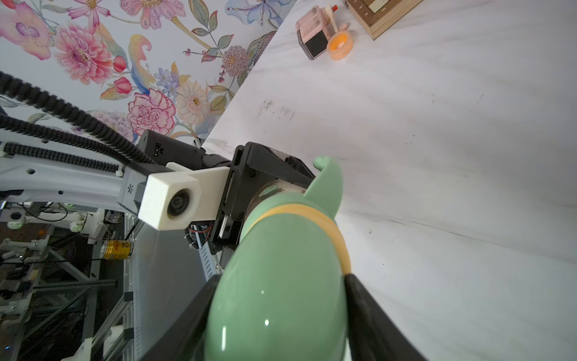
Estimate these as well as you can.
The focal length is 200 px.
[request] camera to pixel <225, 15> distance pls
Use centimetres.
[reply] Approx. 57.5cm.
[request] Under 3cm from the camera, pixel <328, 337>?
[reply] No.
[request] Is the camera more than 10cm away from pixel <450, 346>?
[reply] Yes.
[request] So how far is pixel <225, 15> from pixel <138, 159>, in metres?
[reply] Approx. 0.592m.
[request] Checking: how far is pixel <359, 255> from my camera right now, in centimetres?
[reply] Approx. 29.7cm.
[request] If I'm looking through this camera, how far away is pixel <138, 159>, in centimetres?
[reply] Approx. 15.1cm.
